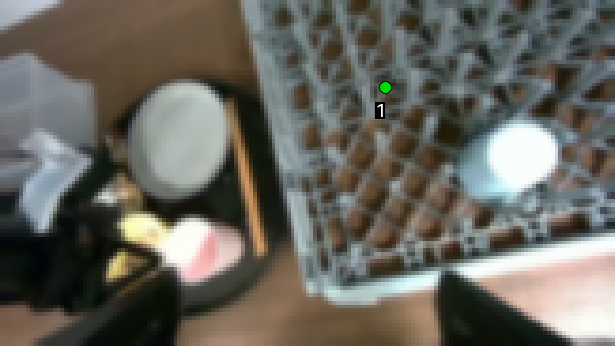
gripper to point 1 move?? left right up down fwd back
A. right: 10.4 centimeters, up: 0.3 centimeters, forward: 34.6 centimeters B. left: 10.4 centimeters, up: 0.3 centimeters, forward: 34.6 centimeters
A. right: 10.4 centimeters, up: 0.3 centimeters, forward: 34.6 centimeters
